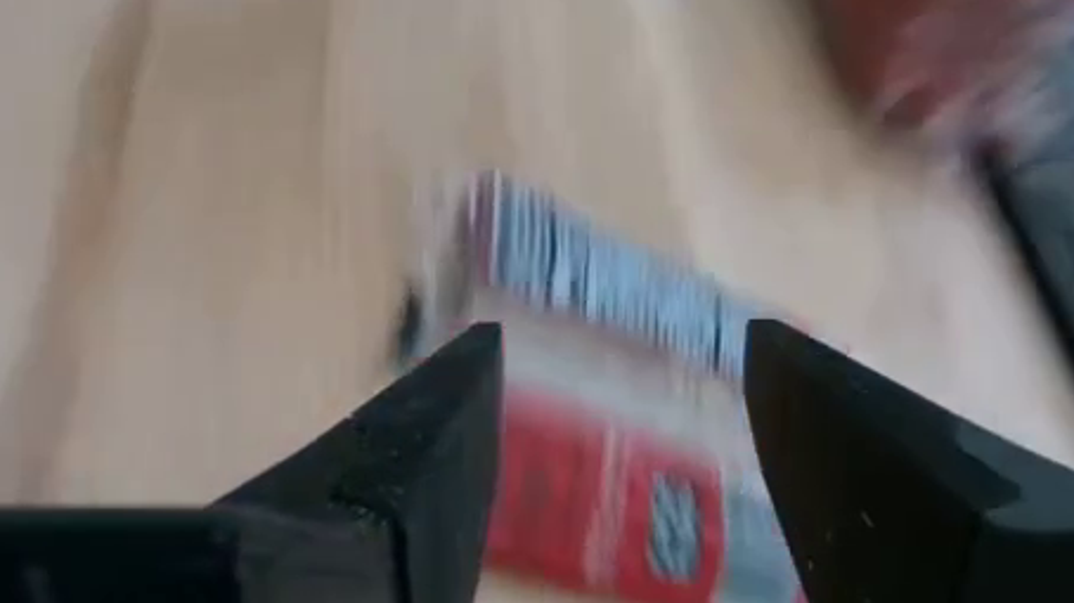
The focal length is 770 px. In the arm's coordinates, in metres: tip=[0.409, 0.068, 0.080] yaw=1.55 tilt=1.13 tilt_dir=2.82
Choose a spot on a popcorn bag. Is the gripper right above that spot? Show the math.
Popcorn bag: at (630, 511)
Where the gripper would land: (379, 521)
Offset right in the image ≈ 0.064 m
Offset up in the image ≈ 0.011 m
Image right, in the arm's axes = (cos(yaw), sin(yaw)) = (cos(1.55), sin(1.55)) = (0.021, 1.000)
Image up, in the arm's axes = (-sin(yaw), cos(yaw)) = (-1.000, 0.021)
Move = offset right * image right + offset up * image up = 0.064 * (0.021, 1.000) + 0.011 * (-1.000, 0.021) = (-0.010, 0.064) m
Target = tip + move = (0.409, 0.068) + (-0.010, 0.064) = (0.399, 0.132) m
Length of the move = sqrt((-0.010)^2 + 0.064^2) = 0.065 m
Lined up (within 0.02 m)? 0.065 >= 0.02, so no
